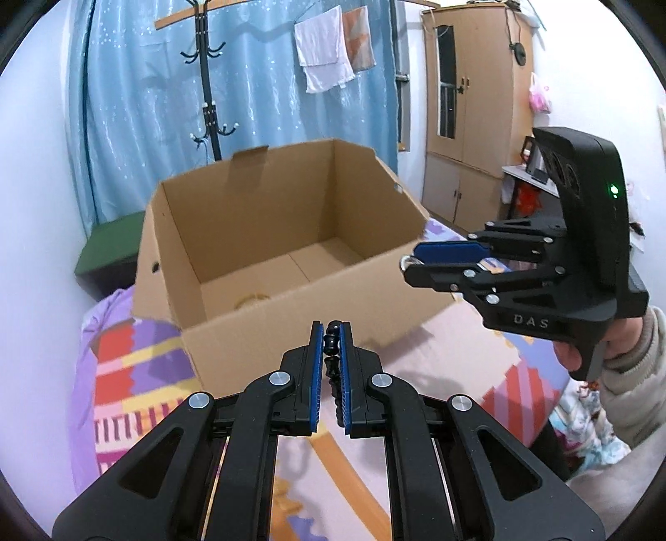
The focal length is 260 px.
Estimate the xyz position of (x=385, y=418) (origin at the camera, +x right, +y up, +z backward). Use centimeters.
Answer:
(1.7, -4.4, -6.7)

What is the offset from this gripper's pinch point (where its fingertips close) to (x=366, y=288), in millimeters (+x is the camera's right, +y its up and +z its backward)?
(41, 17, -143)

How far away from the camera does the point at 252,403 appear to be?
6.8 centimetres

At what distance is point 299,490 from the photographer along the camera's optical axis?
0.192 m

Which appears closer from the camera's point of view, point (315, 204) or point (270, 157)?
point (270, 157)

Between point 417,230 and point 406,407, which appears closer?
point 406,407

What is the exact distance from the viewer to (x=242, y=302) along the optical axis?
15.98 inches

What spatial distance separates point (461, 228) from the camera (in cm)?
171.7

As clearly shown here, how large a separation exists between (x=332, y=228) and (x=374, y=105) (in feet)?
4.140

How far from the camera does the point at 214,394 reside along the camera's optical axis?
206 millimetres

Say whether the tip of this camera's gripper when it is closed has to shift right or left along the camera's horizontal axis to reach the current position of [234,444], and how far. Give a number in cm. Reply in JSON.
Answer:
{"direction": "left", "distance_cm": 2.4}

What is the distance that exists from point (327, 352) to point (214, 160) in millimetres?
1047

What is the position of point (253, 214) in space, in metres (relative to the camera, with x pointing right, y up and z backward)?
(-0.131, 0.100, -0.427)

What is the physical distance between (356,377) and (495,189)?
1721mm

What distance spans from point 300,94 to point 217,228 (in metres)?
1.109

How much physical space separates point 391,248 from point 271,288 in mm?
210

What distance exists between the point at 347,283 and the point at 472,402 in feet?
0.688

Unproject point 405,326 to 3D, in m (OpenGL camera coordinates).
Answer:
(0.086, -0.060, -0.274)

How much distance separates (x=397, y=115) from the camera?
1390 millimetres

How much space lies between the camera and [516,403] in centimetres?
23.5

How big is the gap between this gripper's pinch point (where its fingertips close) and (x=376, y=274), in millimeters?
162

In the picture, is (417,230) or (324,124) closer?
(417,230)

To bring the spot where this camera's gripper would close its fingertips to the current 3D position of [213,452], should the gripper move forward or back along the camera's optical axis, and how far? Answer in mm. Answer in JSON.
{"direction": "back", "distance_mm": 73}

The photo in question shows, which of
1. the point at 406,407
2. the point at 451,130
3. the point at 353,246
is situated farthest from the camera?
the point at 451,130

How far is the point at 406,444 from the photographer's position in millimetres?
52

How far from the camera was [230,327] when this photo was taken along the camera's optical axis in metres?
0.229

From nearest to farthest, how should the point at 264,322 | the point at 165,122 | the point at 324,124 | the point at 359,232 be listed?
the point at 264,322
the point at 359,232
the point at 165,122
the point at 324,124
